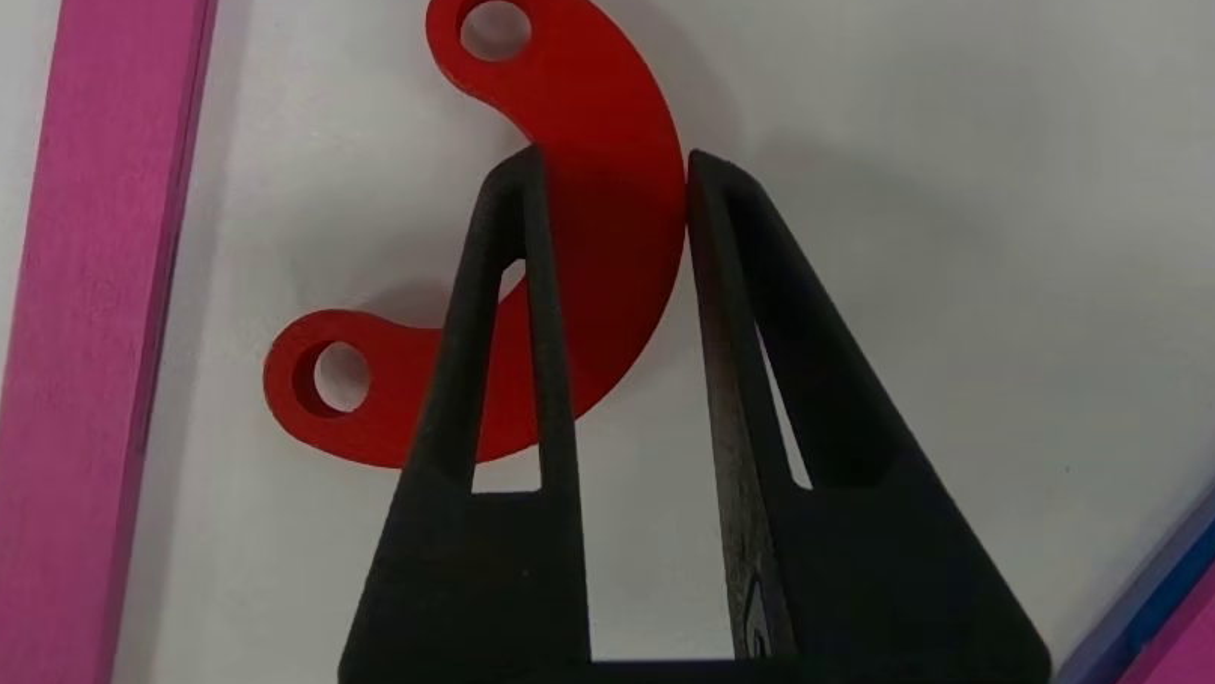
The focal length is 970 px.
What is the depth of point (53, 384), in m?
0.128
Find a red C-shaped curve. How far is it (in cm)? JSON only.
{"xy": [571, 91], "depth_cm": 12.1}
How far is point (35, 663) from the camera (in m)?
0.129
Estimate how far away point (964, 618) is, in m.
0.069
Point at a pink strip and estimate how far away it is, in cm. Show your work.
Pixel: (136, 3)
Edge pixels: (16, 300), (163, 323)
Apparent size = sqrt((163 - 16)^2 + (323 - 300)^2) = 149 px
Physical size ≈ 1.9 cm
Depth = focal length * physical size / apparent size = 970 * 1.9 / 149 = 12.4 cm
